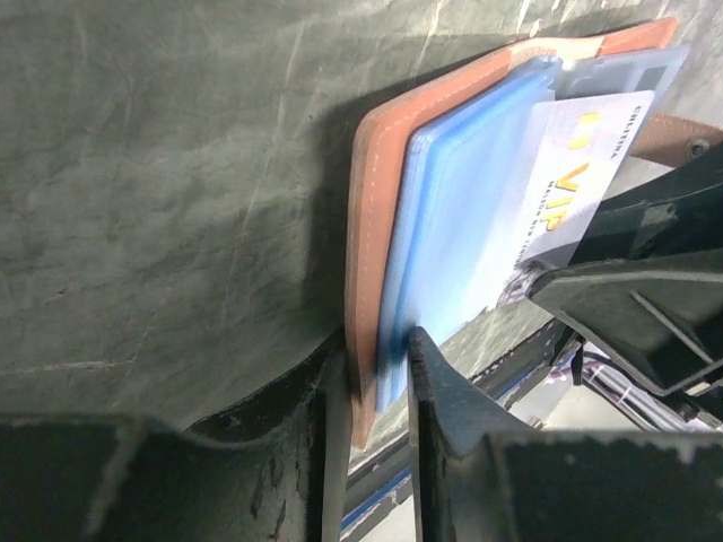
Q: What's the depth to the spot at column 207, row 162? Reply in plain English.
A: The depth of the spot at column 207, row 162 is 8.4 centimetres.
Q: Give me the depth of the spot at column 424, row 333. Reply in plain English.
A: The spot at column 424, row 333 lies at roughly 13.0 centimetres from the camera.
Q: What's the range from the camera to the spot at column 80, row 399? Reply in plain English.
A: The spot at column 80, row 399 lies at roughly 9.6 centimetres from the camera.
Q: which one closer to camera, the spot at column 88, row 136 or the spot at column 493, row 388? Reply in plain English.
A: In the depth comparison of the spot at column 88, row 136 and the spot at column 493, row 388, the closer one is the spot at column 88, row 136.
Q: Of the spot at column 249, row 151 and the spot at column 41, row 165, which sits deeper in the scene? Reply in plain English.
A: Between the spot at column 249, row 151 and the spot at column 41, row 165, the one lying at greater depth is the spot at column 249, row 151.
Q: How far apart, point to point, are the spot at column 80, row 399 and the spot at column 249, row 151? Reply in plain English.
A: Taking depth into account, the spot at column 80, row 399 and the spot at column 249, row 151 are 5.7 centimetres apart.
